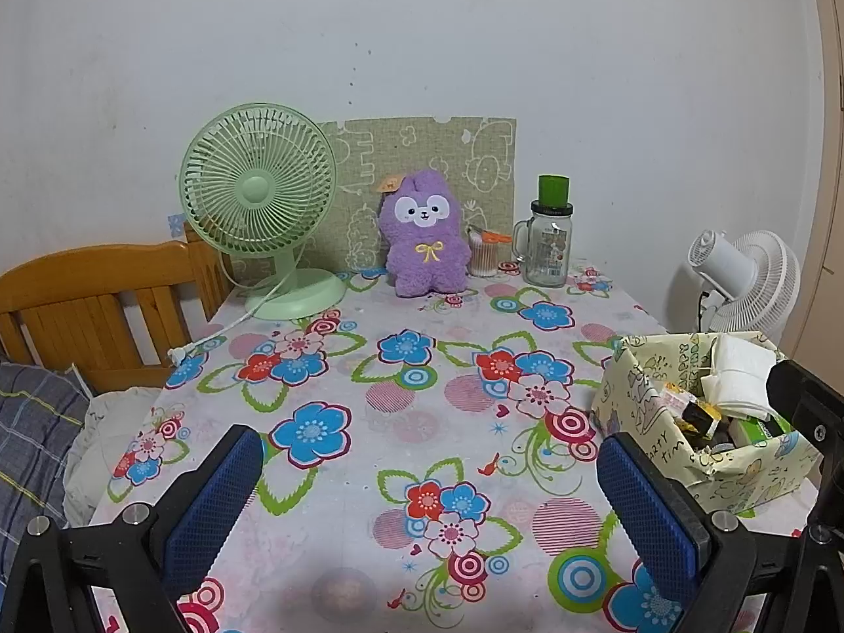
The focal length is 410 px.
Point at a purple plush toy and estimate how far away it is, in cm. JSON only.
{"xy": [428, 256], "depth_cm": 64.1}
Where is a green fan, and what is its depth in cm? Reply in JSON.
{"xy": [257, 176], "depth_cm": 46.0}
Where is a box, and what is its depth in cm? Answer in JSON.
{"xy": [742, 478], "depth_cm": 20.6}
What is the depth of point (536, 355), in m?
0.496
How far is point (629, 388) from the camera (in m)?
0.304
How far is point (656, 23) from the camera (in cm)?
60.0
